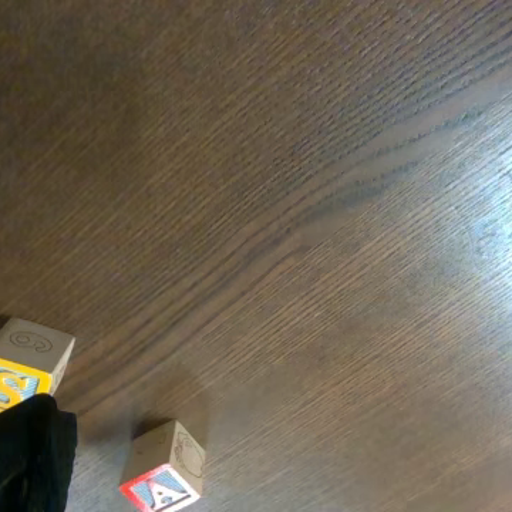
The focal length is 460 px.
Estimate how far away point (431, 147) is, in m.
0.20
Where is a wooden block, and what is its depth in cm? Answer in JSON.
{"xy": [161, 475], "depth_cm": 22.2}
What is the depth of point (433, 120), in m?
0.20
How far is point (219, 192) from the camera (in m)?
0.20
